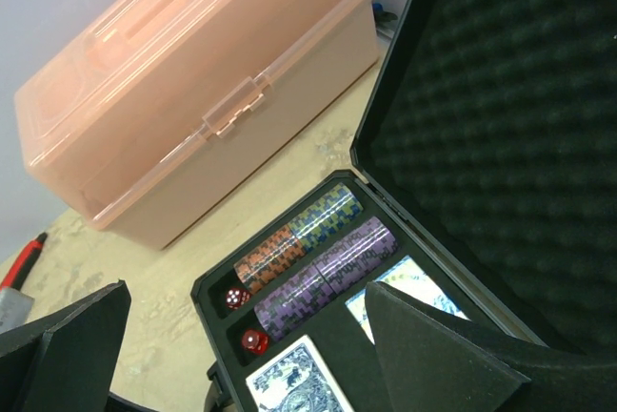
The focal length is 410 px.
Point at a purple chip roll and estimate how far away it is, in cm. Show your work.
Location: (359, 252)
Edge pixels: (325, 278), (388, 230)
Size in the image = √((388 - 325)² + (278 - 230)²) = 79 px
True size ≈ 6.7 cm
Distance = focal length × true size / size in the image = 410 × 6.7 / 79 = 34.8 cm
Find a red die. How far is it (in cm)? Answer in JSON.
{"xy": [238, 297], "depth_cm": 40.5}
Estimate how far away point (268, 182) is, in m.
0.527
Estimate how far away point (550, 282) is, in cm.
27.3
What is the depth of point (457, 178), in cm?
32.9
